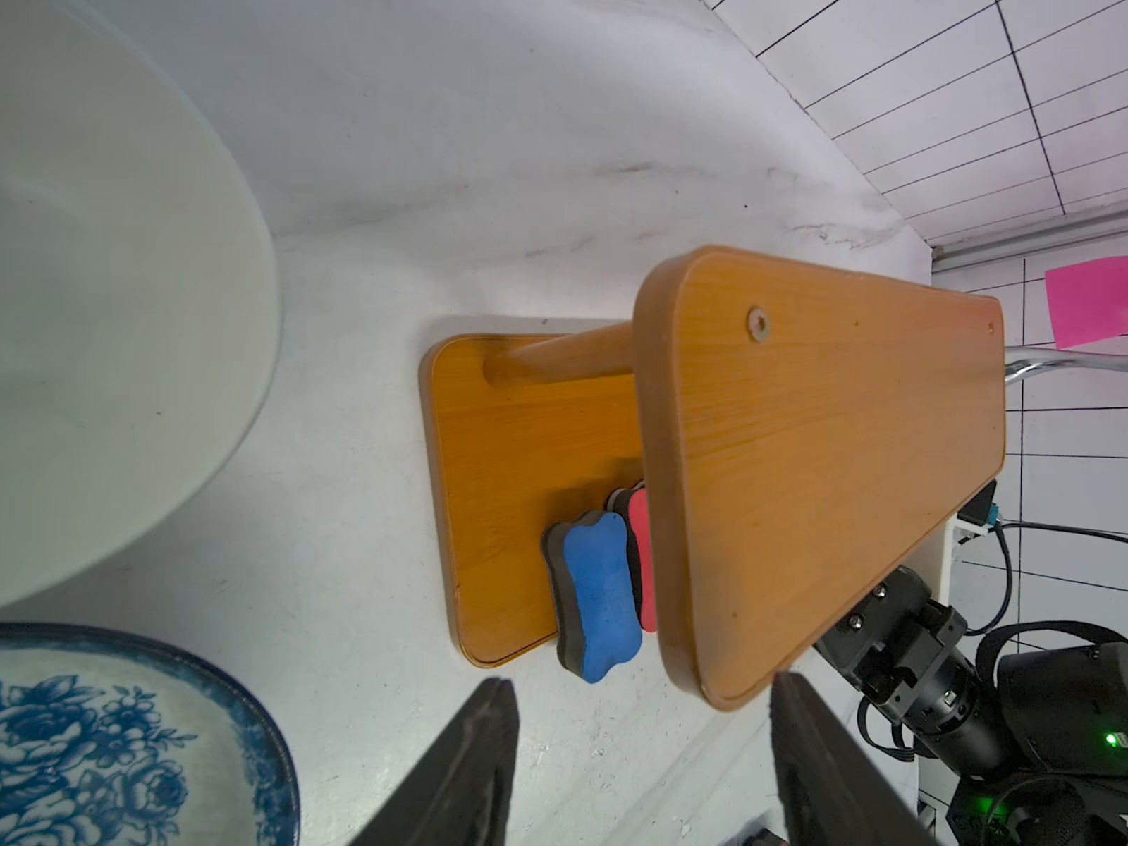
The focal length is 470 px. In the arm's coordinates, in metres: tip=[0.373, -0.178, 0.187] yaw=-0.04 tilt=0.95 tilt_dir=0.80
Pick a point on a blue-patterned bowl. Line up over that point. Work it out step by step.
Blue-patterned bowl: pixel (96, 742)
Where the gripper would land: (377, 595)
Offset right in the picture ~ -0.082 m
Offset up in the picture ~ -0.031 m
Picture right, in the arm's axes = (cos(yaw), sin(yaw)) = (cos(-0.04), sin(-0.04)) = (0.999, -0.040)
Picture up, in the arm's axes = (-sin(yaw), cos(yaw)) = (0.040, 0.999)
Move = offset right * picture right + offset up * picture up = -0.082 * (0.999, -0.040) + (-0.031) * (0.040, 0.999) = (-0.083, -0.028) m
New position = tip + move = (0.373, -0.178) + (-0.083, -0.028) = (0.290, -0.206) m
Length of the move = sqrt((-0.083)**2 + (-0.028)**2) = 0.088 m
Lined up to begin with (within 0.02 m)? 0.088 >= 0.02, so no
